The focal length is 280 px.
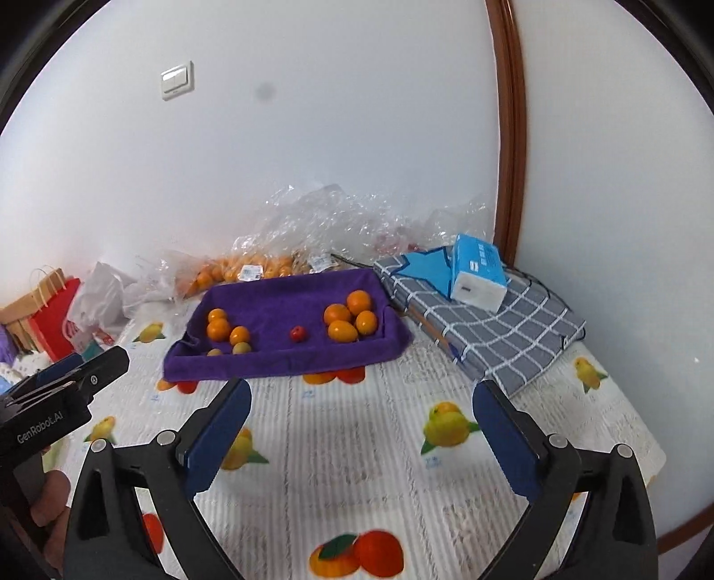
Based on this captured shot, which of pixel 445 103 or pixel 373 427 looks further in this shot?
pixel 445 103

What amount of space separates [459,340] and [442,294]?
0.121 m

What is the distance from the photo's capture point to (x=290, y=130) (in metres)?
0.506

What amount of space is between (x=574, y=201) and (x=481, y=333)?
383 millimetres

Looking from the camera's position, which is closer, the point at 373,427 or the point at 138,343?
the point at 373,427

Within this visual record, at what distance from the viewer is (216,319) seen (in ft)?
1.329

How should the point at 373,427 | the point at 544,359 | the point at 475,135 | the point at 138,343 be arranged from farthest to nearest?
1. the point at 475,135
2. the point at 138,343
3. the point at 544,359
4. the point at 373,427

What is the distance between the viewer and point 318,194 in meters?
0.587

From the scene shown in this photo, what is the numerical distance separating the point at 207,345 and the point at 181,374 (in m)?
0.072

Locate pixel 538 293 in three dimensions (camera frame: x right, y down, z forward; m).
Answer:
(0.317, -0.018, 0.422)

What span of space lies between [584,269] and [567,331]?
0.217 meters

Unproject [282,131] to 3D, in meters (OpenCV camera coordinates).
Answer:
(-0.177, -0.379, 0.503)

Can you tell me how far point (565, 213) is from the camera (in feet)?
1.506

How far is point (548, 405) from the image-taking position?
0.887 feet

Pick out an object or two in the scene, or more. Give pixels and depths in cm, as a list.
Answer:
- blue tissue pack [477,278]: 39.7 cm
- grey checked cloth [499,325]: 39.1 cm

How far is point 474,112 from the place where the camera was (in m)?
0.517

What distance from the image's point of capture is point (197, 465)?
0.062 metres

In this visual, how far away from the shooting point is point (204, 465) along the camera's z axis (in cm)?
6.5
